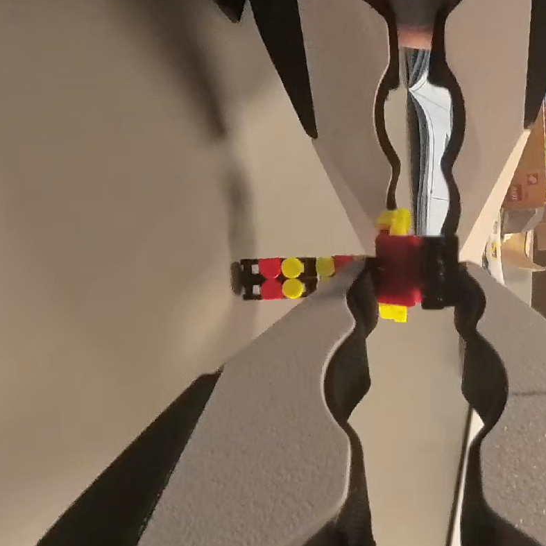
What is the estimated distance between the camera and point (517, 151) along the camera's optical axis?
0.527ft

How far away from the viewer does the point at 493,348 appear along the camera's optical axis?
93mm

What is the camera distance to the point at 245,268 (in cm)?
22.4

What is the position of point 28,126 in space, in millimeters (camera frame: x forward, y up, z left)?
(171, 36, 58)

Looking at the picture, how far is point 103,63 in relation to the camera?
0.620ft

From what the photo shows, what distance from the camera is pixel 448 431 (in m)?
0.389

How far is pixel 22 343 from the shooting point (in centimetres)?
16.5

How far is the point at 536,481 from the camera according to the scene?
6.7cm

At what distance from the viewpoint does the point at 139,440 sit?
0.089 metres

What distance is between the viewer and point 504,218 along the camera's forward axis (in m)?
0.484
